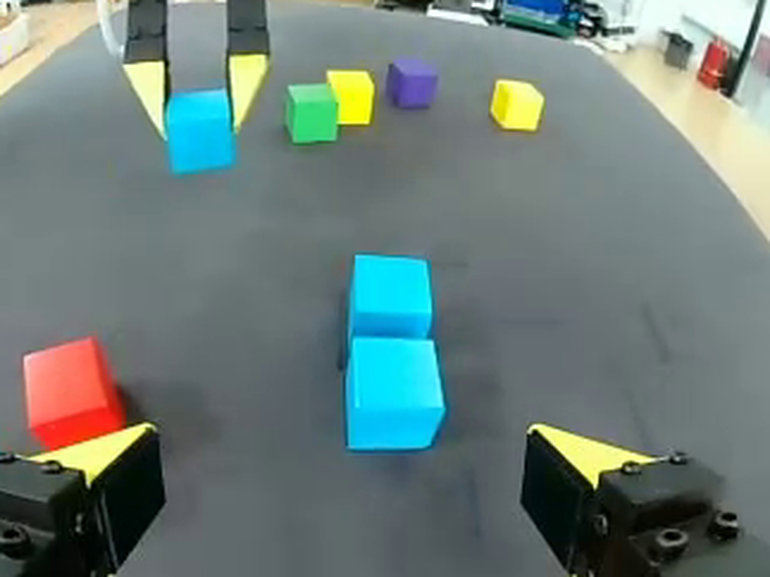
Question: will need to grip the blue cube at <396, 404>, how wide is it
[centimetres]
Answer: Best guess: 3.1 cm.

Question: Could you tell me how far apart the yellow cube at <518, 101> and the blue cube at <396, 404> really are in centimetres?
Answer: Around 29.5 cm, point to point.

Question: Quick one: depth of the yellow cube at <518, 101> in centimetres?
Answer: Depth: 37.1 cm.

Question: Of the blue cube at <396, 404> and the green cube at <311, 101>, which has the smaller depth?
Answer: I'd say the blue cube.

